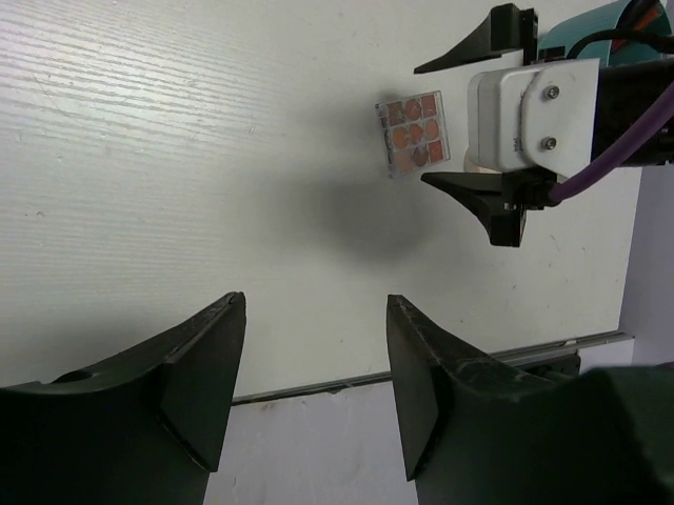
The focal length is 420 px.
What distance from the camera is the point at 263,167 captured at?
12.06 inches

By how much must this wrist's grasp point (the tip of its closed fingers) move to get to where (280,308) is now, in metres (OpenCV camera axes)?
(-0.033, 0.025, 0.180)

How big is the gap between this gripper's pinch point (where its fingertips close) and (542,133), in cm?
11.5

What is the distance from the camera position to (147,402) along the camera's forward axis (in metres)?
0.072

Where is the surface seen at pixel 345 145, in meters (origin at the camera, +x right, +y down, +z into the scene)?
(0.014, -0.092, 0.342)

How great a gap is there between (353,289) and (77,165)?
22.6 centimetres

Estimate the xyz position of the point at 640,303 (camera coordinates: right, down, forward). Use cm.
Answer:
(51.8, 7.8, 67.9)

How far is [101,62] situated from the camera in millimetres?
244

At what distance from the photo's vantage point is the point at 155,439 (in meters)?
0.075

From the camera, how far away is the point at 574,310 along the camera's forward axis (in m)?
0.581

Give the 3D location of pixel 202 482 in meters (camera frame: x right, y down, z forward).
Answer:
(-0.031, 0.056, 0.102)

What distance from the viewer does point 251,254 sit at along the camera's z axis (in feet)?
1.017

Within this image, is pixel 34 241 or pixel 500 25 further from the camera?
pixel 34 241

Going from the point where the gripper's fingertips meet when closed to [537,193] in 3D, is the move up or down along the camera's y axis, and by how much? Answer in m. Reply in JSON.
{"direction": "up", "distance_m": 0.045}

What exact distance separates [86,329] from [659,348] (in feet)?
2.657

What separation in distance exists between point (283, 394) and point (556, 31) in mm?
448

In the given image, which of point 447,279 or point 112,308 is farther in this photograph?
point 447,279

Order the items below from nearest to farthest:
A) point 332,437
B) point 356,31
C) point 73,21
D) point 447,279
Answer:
point 73,21 → point 356,31 → point 332,437 → point 447,279

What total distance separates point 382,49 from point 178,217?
0.221m

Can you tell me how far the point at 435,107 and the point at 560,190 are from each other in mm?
244

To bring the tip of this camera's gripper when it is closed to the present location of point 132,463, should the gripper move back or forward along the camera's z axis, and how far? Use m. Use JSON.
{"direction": "back", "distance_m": 0.082}

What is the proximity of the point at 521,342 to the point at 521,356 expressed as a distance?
0.017 metres

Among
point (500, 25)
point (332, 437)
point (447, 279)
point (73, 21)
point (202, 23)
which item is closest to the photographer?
point (500, 25)

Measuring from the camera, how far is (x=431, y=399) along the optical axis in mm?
80

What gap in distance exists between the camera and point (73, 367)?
10.10 inches

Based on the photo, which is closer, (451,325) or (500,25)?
(500,25)

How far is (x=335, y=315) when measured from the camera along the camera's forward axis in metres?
0.359
